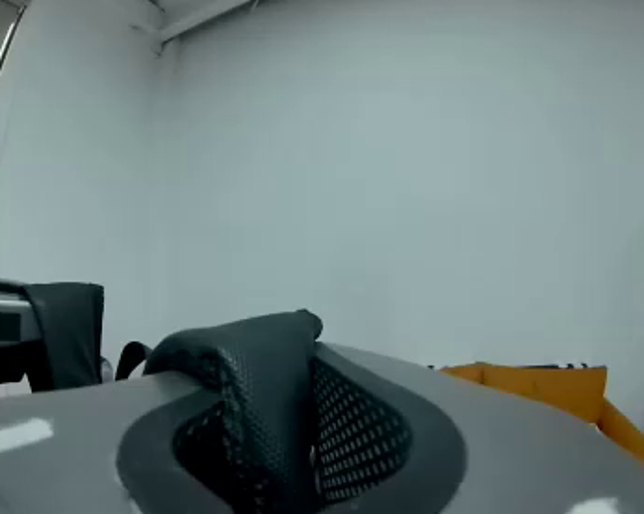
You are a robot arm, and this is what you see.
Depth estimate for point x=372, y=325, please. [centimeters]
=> 125.2 centimeters
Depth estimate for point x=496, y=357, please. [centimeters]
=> 107.3 centimeters
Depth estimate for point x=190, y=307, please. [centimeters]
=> 162.2 centimeters
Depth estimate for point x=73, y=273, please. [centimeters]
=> 128.9 centimeters
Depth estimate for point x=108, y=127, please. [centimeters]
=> 138.7 centimeters
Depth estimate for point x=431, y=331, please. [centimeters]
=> 116.5 centimeters
